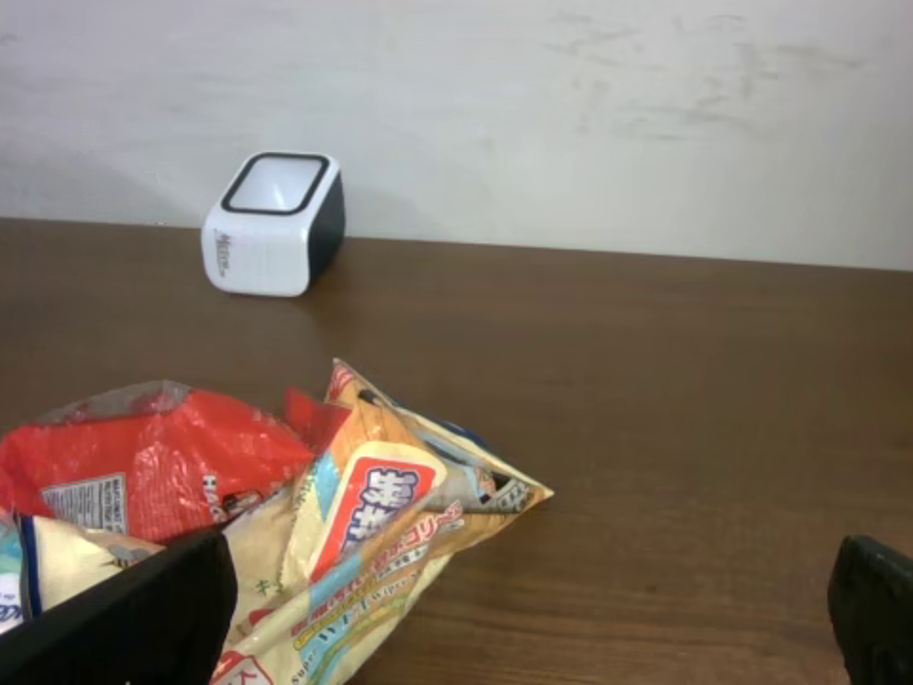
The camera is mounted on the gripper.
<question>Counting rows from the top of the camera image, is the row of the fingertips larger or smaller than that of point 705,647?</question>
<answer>Smaller</answer>
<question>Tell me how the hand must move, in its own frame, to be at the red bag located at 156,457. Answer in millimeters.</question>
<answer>160 millimeters left, 83 millimeters down and 144 millimeters forward</answer>
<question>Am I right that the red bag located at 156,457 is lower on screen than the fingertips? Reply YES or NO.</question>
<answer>NO</answer>
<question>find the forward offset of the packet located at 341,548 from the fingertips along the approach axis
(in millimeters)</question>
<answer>Roughly 110 millimeters</answer>
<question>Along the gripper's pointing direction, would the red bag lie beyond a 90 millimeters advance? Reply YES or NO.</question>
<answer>YES</answer>
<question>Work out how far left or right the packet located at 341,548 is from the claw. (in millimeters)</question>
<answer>73 millimeters left</answer>
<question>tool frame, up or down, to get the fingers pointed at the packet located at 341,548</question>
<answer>Down</answer>
